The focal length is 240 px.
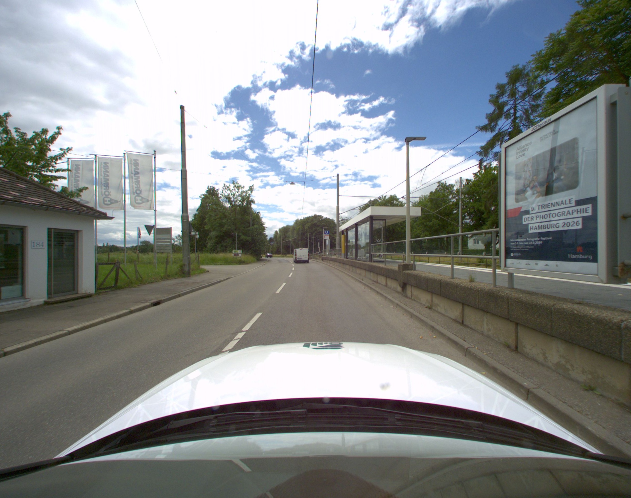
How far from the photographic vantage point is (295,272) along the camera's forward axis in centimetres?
1843

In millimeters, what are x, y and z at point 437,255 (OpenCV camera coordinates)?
(2814, 142, 5559)

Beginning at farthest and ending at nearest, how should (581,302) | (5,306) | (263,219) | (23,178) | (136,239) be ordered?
1. (263,219)
2. (136,239)
3. (23,178)
4. (5,306)
5. (581,302)

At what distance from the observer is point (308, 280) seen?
1294 centimetres

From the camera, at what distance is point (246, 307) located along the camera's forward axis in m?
6.90

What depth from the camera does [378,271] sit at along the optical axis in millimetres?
9809

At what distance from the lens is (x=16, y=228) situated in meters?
6.38

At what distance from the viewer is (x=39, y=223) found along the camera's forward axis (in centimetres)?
683

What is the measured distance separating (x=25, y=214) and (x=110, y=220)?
7.47 feet

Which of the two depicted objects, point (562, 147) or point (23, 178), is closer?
point (562, 147)

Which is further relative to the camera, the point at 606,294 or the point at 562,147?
the point at 606,294

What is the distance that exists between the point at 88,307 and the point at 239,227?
105ft

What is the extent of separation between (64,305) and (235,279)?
7.51 m

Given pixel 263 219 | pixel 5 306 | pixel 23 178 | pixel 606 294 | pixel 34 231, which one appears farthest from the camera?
pixel 263 219

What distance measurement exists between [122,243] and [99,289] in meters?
7.37

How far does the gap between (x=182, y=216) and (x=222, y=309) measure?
9.67 metres

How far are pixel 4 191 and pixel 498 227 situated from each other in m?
11.0

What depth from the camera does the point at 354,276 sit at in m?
13.3

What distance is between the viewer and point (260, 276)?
52.8ft

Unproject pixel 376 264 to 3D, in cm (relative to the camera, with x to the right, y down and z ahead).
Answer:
(275, 67, 1084)

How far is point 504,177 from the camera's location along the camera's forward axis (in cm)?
352

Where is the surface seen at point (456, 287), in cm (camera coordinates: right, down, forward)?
(257, 70, 438)

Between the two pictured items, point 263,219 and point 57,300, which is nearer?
point 57,300
